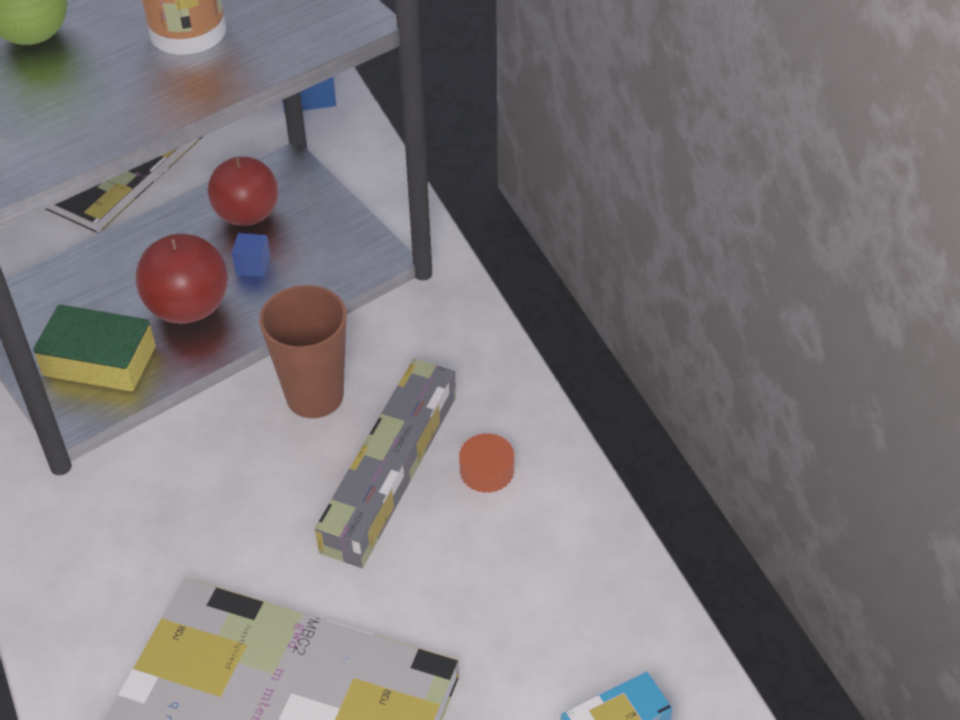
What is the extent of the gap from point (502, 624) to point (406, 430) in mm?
190

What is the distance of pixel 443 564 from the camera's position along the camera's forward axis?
4.095 feet

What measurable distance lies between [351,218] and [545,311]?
0.816 metres

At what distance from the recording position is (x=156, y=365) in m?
1.374

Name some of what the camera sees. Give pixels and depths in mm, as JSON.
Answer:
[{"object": "cap", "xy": [486, 462], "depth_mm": 1289}, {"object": "block", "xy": [251, 255], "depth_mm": 1426}]

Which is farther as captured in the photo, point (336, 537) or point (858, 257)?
point (858, 257)

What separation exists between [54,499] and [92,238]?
0.304m

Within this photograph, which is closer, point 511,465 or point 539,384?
point 511,465

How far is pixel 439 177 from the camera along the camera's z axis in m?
2.479

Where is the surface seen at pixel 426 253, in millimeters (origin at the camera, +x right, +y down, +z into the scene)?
(-51, -101, 1437)

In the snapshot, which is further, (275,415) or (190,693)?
(275,415)

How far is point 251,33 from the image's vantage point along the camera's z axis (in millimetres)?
1243

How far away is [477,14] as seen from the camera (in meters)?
2.769

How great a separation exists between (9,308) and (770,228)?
838mm

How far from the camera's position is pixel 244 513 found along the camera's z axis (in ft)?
4.215

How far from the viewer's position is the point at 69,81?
1.205 m

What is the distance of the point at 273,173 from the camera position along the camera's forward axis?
5.061 feet

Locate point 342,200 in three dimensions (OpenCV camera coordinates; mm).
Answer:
(-138, -160, 1515)
